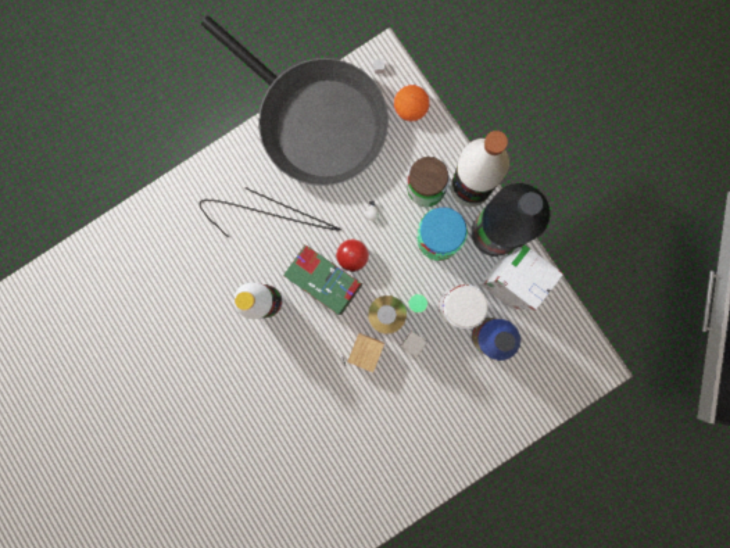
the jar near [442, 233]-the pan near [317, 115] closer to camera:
the jar
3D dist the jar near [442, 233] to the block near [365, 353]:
10 inches
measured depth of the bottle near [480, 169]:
34 inches
